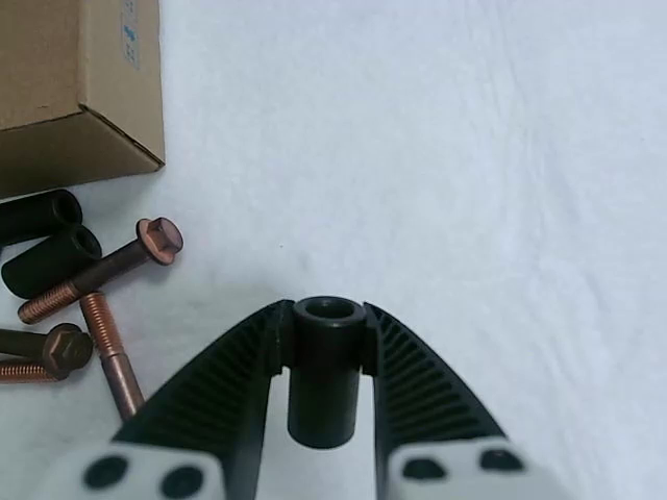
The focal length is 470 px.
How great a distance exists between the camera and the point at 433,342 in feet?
0.588

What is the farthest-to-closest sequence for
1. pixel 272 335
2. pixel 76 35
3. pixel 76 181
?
pixel 76 181, pixel 76 35, pixel 272 335

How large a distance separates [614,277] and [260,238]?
13.8cm

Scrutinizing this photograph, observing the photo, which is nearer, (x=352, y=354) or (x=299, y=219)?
(x=352, y=354)

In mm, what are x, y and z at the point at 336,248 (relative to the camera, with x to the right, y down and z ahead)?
(-3, -1, 191)

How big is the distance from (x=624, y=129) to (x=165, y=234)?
0.608 ft

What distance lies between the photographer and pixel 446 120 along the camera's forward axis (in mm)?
196

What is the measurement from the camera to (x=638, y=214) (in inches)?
7.00

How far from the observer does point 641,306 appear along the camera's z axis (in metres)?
0.171

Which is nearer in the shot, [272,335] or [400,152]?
[272,335]

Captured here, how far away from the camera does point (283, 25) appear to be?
214 millimetres

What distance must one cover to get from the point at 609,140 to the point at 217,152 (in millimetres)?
161

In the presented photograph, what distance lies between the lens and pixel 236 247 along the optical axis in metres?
0.197

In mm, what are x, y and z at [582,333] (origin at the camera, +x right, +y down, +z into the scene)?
(88, 31, 173)

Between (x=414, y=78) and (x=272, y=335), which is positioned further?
(x=414, y=78)

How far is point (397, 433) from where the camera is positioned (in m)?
0.084

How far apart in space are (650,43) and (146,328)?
23.7 cm

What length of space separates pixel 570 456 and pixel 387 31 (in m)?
0.184

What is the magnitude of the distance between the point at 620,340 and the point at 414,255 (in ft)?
0.261

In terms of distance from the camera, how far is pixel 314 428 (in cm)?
12.9

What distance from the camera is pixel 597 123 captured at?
0.187 m

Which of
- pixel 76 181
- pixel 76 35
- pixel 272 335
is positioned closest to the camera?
pixel 272 335

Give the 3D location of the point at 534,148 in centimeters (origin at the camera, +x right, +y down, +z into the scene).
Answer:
(7.7, -4.1, 18.9)
